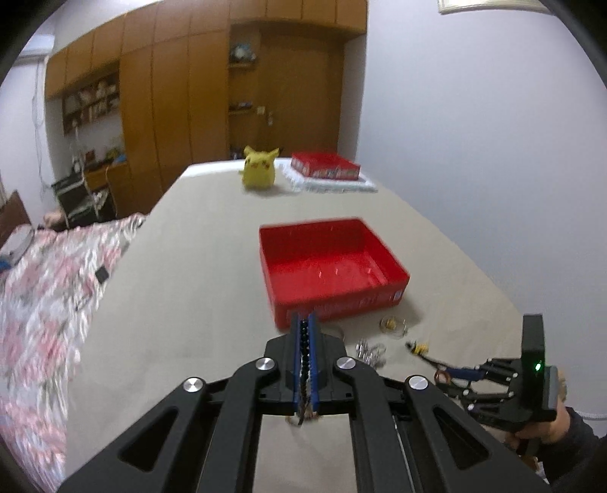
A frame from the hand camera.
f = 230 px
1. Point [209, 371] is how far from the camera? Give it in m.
0.293m
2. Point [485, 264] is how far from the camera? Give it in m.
0.972m
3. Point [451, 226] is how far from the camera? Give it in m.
1.211m
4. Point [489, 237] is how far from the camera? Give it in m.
0.926m
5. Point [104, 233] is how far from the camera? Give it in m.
1.133m
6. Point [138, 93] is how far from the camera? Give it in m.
1.359m
